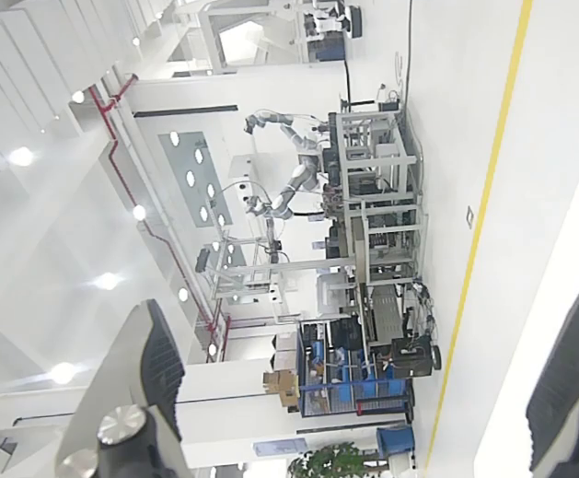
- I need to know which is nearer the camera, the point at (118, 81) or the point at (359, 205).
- the point at (359, 205)
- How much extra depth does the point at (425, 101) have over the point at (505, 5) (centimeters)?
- approx. 167cm
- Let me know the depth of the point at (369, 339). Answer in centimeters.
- approx. 450cm
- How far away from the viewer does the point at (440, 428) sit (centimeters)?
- approx. 382cm
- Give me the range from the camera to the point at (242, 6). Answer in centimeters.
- approx. 639cm
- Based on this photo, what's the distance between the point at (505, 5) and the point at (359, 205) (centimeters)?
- approx. 256cm
